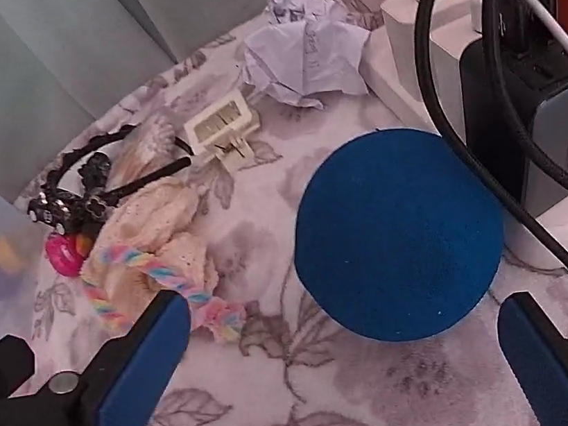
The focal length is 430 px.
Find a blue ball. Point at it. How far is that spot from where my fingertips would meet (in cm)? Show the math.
Where the fingertips would meet: at (341, 291), depth ≈ 12.9 cm
Blue ball: at (395, 234), depth ≈ 14.8 cm
Forward = object depth - fingertip depth = 14.8 - 12.9 = 1.9 cm
Right of the fingertips ≈ 1.9 cm
Down from the fingertips ≈ -1.5 cm
Total distance = sqrt(forward^2 + right^2 + down^2) = sqrt(1.9^2 + 1.9^2 + (-1.5)^2) = 3.1 cm
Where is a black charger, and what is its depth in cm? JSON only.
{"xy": [534, 103], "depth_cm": 11.3}
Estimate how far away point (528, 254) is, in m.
0.17
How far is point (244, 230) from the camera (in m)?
0.26
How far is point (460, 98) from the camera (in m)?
0.17
